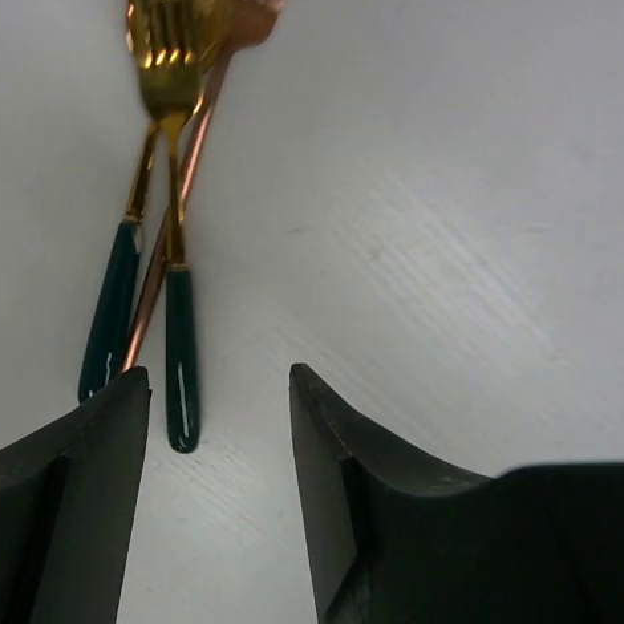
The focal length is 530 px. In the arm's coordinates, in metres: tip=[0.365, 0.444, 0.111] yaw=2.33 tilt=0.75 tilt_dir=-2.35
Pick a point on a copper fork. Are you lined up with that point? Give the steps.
Copper fork: pixel (256, 7)
Spot straight below the gripper: (231, 331)
Error right in the image ≈ 0.012 m
Error up in the image ≈ 0.126 m
Image right, in the arm's axes = (cos(yaw), sin(yaw)) = (cos(2.33), sin(2.33)) = (-0.688, 0.725)
Image up, in the arm's axes = (-sin(yaw), cos(yaw)) = (-0.725, -0.688)
Move = error right × image right + error up × image up = 0.012 × (-0.688, 0.725) + 0.126 × (-0.725, -0.688) = (-0.100, -0.078) m
New position = tip + move = (0.365, 0.444) + (-0.100, -0.078) = (0.265, 0.366) m
Distance to move = √((-0.100)² + (-0.078)²) = 0.127 m
Lined up (within 0.02 m)? 0.127 ≥ 0.02, so no
